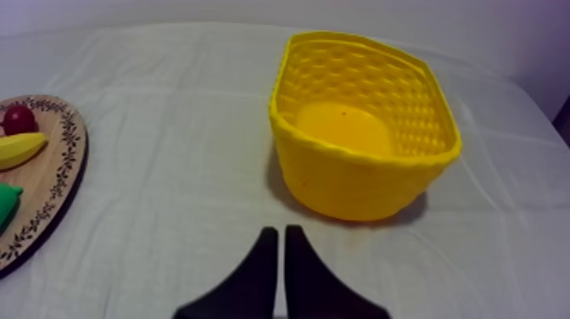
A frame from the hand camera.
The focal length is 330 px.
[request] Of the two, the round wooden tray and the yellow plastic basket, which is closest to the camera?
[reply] The round wooden tray
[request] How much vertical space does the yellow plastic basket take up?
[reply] 10.2 centimeters
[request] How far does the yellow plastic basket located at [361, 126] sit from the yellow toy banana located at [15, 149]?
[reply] 43.3 centimeters
